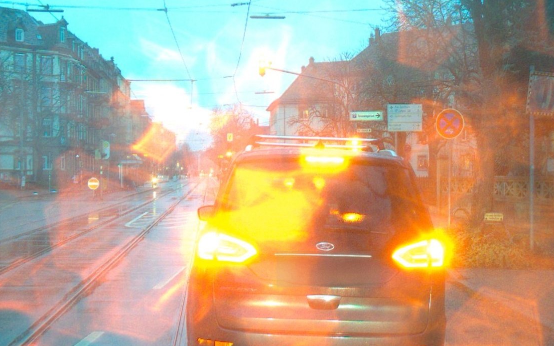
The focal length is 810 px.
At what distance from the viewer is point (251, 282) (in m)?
5.20

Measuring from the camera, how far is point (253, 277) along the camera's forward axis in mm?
5122

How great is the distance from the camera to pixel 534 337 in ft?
27.1

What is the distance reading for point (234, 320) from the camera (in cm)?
516

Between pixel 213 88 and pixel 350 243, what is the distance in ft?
141

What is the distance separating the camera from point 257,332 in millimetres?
5067

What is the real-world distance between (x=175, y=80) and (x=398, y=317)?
34291 millimetres

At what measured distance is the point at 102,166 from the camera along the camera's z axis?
47.5 metres

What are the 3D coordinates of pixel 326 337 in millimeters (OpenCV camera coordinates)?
(309, 983, 5071)

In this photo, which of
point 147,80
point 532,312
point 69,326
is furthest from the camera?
point 147,80

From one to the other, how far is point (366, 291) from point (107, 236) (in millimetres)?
42996

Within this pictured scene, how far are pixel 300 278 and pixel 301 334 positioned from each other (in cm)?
33

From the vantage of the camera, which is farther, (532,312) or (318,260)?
(532,312)

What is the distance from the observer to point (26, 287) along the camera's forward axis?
35.9 ft

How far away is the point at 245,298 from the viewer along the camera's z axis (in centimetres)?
517

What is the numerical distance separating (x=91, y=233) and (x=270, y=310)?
1685 inches

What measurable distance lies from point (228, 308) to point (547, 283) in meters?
8.19

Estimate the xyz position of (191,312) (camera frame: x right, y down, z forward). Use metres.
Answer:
(-0.54, 0.83, 5.07)

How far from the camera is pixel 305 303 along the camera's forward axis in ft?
17.0

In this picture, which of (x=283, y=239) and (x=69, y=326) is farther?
(x=69, y=326)

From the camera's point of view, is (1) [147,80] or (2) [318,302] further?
(1) [147,80]

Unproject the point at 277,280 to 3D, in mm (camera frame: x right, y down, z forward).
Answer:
(3, 645, 5109)

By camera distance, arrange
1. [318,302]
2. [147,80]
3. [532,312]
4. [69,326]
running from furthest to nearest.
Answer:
[147,80]
[532,312]
[69,326]
[318,302]
